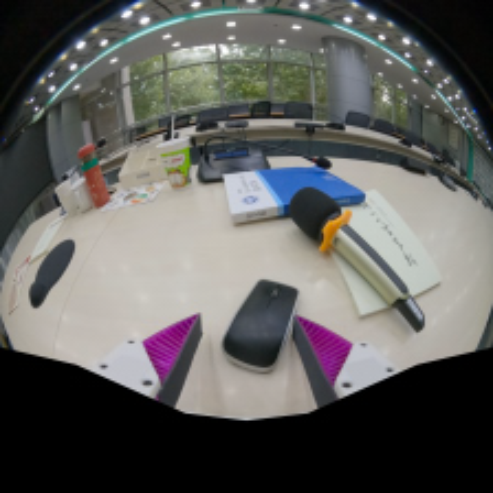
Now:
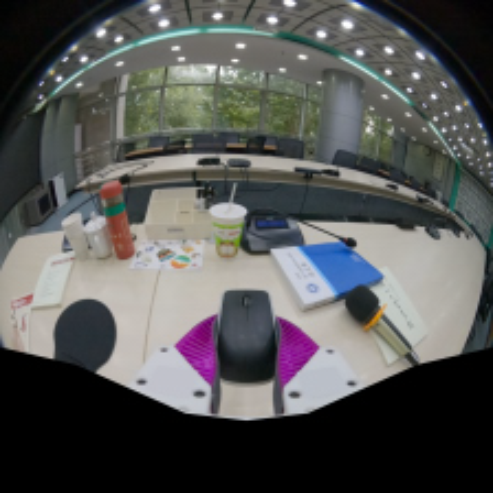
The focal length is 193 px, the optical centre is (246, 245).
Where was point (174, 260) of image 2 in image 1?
[135, 198]
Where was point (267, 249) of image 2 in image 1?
[220, 176]
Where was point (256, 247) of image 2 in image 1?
[209, 175]
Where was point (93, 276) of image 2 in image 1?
[74, 224]
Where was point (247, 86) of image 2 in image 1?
[251, 60]
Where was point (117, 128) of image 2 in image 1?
[126, 117]
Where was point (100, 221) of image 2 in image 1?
[81, 180]
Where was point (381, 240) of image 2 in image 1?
[378, 175]
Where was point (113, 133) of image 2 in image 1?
[122, 121]
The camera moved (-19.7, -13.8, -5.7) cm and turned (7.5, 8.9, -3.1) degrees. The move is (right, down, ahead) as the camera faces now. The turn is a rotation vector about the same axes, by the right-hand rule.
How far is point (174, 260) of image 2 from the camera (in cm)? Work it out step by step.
Same point in image 1: (135, 198)
Lens distortion: too large to triangulate
Depth ≈ 50.6 cm
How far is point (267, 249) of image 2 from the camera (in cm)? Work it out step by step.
Same point in image 1: (220, 176)
Lens distortion: small
Corrected for the turn = (220, 176) rotated by (-7.5, -8.9, 3.1) degrees = (193, 200)
Disparity in x = 193 - 267 = -74 px
Pixels from centre = 193 - 246 = -53 px
Depth = (focal length · move right - pixels from centre · move ahead) / disparity = (193 · (-19.7) - (-53) · (-5.7)) / (-74) = (-3802.1 - 302.1) / (-74) = -4104.2 / (-74) = 55.5 cm
